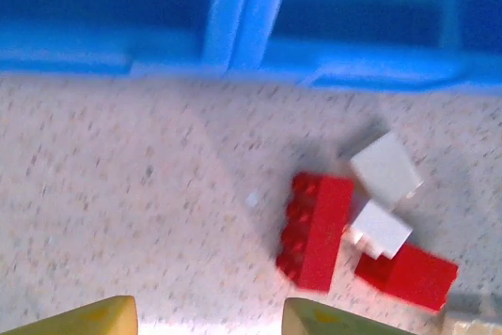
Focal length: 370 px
**How far away is the glossy red brick at x=417, y=277 from the hand's fingertips?
a. 64.2 inches
b. 29.8 inches
c. 13.8 inches
d. 6.4 inches**
d.

